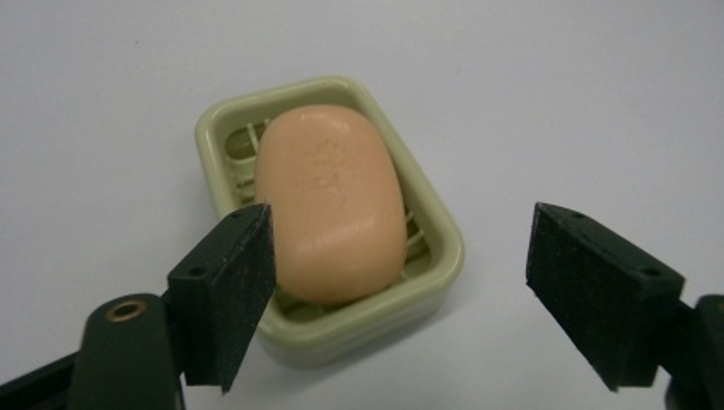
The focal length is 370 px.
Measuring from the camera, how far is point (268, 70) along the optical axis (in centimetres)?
23.7

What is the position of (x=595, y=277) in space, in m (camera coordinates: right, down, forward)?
(0.048, 0.015, 0.076)

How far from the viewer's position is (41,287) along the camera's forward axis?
0.155 metres

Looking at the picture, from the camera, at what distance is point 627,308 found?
0.068 metres

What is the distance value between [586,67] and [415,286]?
225mm

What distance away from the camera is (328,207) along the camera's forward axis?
0.134m

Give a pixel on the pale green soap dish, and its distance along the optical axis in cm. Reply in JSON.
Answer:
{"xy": [437, 222], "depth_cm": 14.8}

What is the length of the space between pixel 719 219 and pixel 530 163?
0.329 feet

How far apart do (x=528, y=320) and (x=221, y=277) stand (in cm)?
14.0

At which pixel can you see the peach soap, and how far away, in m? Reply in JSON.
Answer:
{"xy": [332, 205], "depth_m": 0.134}

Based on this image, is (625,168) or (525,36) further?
(525,36)

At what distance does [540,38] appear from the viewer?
272 mm

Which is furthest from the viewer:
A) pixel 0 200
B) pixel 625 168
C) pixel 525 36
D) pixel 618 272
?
pixel 525 36

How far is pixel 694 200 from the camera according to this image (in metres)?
0.200

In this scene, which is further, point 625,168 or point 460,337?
point 625,168

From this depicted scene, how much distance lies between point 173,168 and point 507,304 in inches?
6.98

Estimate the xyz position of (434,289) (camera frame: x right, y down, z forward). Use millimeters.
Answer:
(26, 30, 134)

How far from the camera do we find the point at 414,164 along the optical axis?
0.533 ft

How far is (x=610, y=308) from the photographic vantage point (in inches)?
2.84
